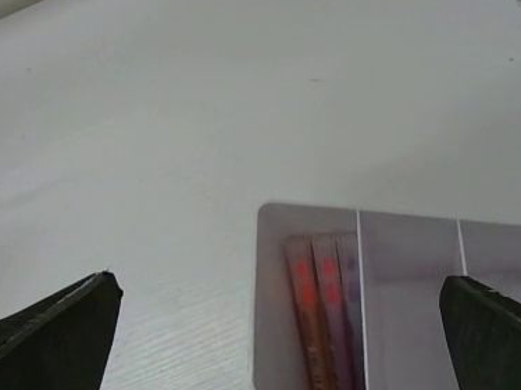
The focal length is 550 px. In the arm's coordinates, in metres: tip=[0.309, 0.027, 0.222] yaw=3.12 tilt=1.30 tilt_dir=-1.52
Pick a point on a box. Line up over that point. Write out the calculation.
Box: at (409, 253)
Where the gripper would land: (351, 373)
Error right in the picture: about 0.037 m
Error up in the picture: about 0.067 m
Picture right, in the arm's axes = (cos(yaw), sin(yaw)) = (cos(3.12), sin(3.12)) = (-1.000, 0.022)
Picture up, in the arm's axes = (-sin(yaw), cos(yaw)) = (-0.022, -1.000)
Move = error right * picture right + error up * picture up = 0.037 * (-1.000, 0.022) + 0.067 * (-0.022, -1.000) = (-0.038, -0.066) m
Goal = tip + move = (0.309, 0.027) + (-0.038, -0.066) = (0.271, -0.039) m
Distance to move = sqrt((-0.038)^2 + (-0.066)^2) = 0.076 m
Lined up before the move (within 0.02 m)? 0.076 >= 0.02, so no
